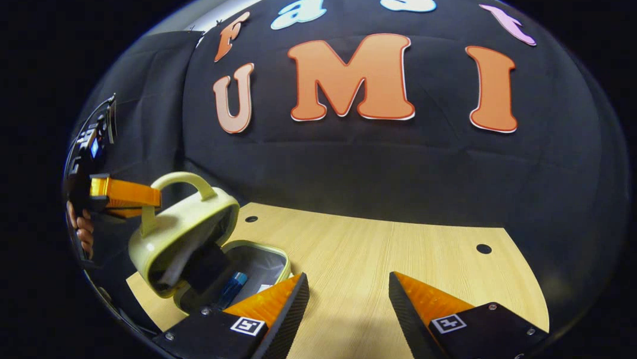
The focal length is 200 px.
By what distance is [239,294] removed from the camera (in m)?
0.35

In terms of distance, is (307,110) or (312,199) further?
(312,199)

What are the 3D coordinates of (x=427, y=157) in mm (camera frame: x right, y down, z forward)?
(293, -75, 460)

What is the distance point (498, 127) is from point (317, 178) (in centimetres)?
59.9

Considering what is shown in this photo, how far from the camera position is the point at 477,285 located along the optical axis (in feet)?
0.85

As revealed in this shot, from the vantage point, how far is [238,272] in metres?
0.41

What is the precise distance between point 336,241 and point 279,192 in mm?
325

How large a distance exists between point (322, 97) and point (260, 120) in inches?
9.72

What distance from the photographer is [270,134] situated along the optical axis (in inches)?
25.24

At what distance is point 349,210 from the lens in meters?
0.66

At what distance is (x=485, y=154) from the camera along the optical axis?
14.73 inches

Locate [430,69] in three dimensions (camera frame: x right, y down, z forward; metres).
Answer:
(0.270, -0.336, 0.354)

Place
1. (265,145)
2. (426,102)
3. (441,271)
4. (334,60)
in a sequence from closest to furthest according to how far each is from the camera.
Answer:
(441,271)
(426,102)
(334,60)
(265,145)

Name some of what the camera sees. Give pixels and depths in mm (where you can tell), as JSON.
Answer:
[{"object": "table", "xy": [379, 242], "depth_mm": 510}, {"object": "suitcase", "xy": [199, 242]}, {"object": "blue skin care product", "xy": [233, 288], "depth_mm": 352}]

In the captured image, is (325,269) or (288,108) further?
(288,108)

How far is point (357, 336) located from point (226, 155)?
0.86 m

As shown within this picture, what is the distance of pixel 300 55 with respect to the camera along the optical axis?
0.48m

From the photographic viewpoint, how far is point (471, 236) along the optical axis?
0.44 m
